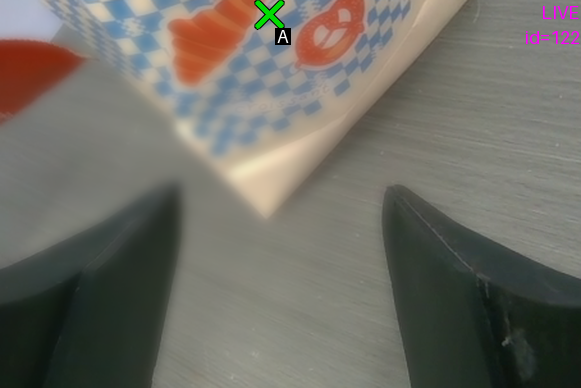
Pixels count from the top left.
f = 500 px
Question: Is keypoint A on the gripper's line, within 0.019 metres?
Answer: no

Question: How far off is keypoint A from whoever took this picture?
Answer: approx. 0.258 metres

